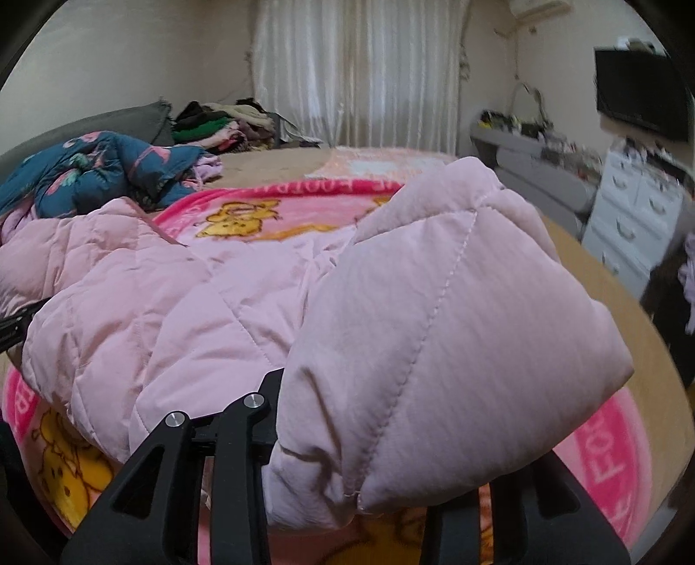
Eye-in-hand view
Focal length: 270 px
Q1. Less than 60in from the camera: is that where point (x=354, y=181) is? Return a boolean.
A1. true

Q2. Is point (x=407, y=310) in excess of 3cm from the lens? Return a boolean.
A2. true

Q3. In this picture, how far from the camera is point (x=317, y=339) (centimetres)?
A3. 7.5cm

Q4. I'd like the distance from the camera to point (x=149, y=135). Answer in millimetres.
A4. 1321mm

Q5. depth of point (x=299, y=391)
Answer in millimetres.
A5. 68mm

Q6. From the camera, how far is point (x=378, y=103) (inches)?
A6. 84.7in

